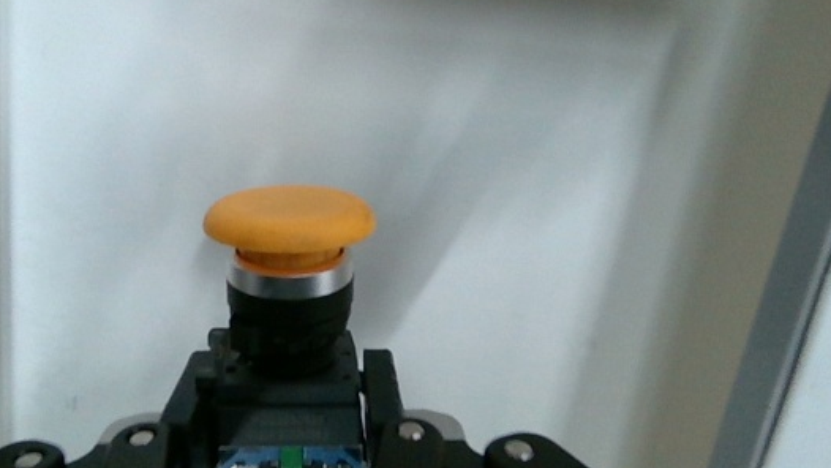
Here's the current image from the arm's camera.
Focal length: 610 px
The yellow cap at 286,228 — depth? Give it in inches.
About 5.5 in
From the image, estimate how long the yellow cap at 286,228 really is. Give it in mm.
About 40 mm
